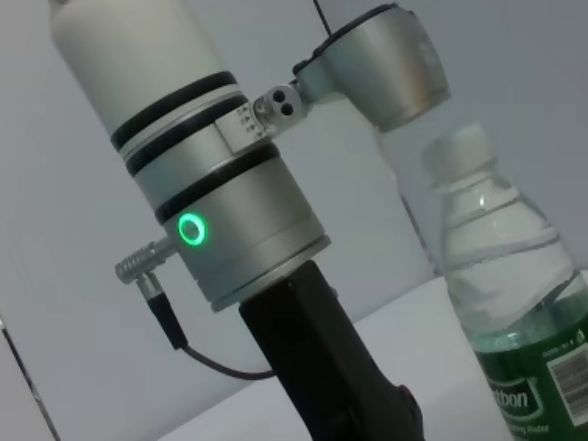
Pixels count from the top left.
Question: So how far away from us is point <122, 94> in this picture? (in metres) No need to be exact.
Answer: Close to 0.37 metres.

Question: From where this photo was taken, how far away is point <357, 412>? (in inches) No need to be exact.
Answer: Approximately 14 inches.

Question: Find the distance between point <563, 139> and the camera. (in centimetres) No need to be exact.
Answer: Depth: 72 centimetres.

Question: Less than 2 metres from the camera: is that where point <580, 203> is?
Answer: yes

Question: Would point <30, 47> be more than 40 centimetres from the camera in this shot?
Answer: yes

